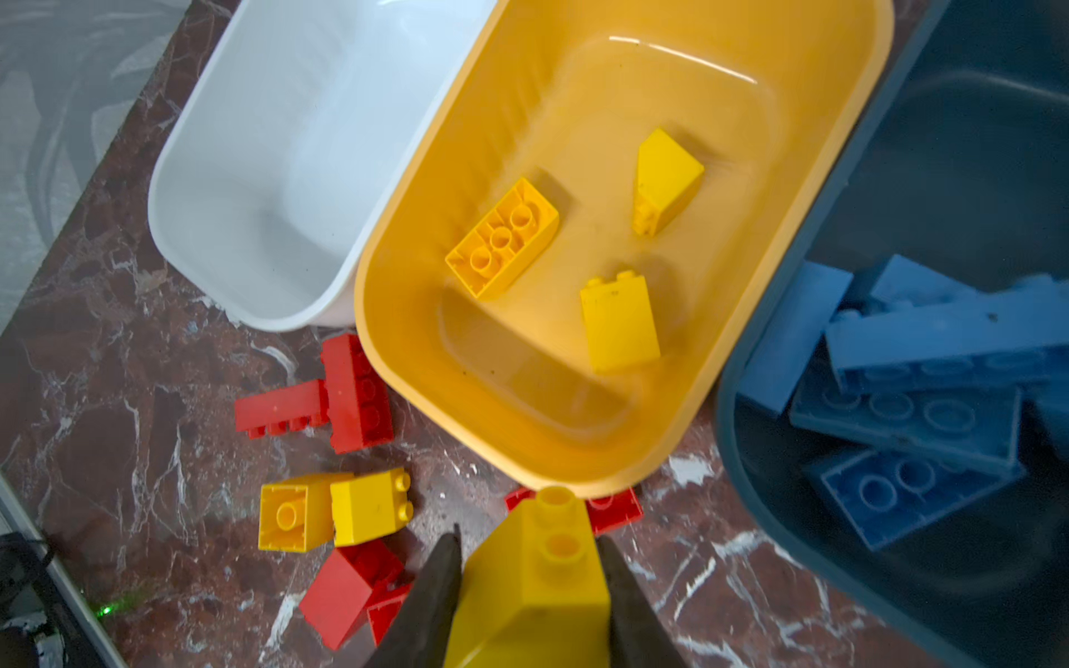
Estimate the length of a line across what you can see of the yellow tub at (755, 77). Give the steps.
Actual size ≈ 16.2 cm
Edges: (446, 99), (770, 277)
Size in pixels = √((770 − 446)² + (277 − 99)²) = 370 px
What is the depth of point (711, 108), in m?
0.21
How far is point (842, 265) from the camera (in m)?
0.19
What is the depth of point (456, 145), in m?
0.20
